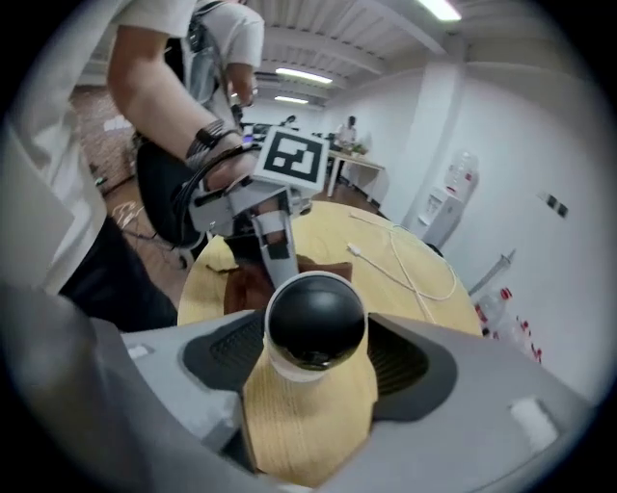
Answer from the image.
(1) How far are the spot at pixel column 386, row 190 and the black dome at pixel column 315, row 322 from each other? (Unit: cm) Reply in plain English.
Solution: Close to 262.2 centimetres.
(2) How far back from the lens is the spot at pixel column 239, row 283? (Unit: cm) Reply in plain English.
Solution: 16.3 centimetres.
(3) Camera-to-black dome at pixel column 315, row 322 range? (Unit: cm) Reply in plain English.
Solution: Around 8.9 centimetres.
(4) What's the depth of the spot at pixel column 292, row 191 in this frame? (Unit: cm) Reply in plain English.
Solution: Close to 13.4 centimetres.
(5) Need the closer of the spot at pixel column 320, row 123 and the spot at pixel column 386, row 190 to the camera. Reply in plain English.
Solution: Should be the spot at pixel column 386, row 190.
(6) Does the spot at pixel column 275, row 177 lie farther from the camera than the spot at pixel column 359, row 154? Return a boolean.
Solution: False
